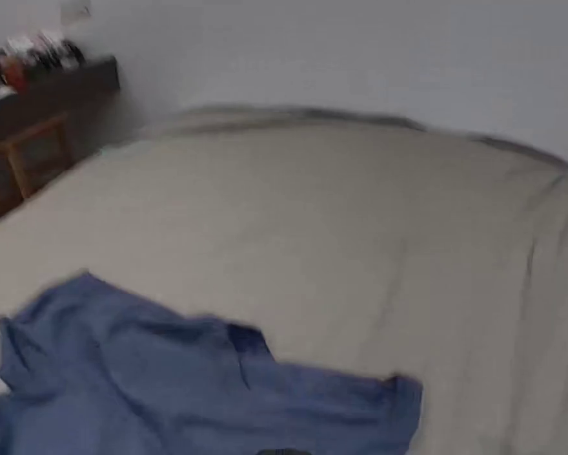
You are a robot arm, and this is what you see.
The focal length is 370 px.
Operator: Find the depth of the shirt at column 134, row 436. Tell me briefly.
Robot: About 27.0 centimeters.
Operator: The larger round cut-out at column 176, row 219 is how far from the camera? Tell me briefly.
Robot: I can't find the larger round cut-out in this picture.
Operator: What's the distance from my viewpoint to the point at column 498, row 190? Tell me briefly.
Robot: The depth is 70.7 centimeters.
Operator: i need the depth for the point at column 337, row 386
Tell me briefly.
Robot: I'd say 31.7 centimeters.
